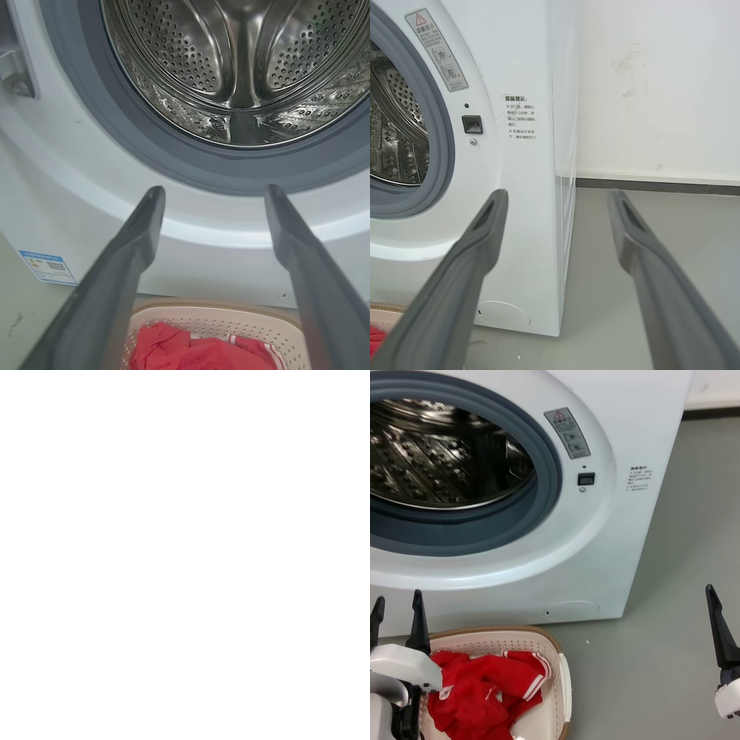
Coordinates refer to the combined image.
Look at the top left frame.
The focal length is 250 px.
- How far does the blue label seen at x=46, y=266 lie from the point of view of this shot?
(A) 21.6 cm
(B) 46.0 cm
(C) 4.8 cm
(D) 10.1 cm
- B
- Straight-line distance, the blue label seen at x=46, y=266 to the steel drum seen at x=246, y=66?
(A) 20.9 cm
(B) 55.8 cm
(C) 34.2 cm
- B
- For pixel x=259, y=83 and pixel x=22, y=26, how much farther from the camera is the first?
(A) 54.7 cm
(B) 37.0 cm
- B
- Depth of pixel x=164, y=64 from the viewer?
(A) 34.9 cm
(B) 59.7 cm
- B
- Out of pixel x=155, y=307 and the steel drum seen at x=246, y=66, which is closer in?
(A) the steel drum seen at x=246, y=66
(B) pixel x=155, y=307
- B
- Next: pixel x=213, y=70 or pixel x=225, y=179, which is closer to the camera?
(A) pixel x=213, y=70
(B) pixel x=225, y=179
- B
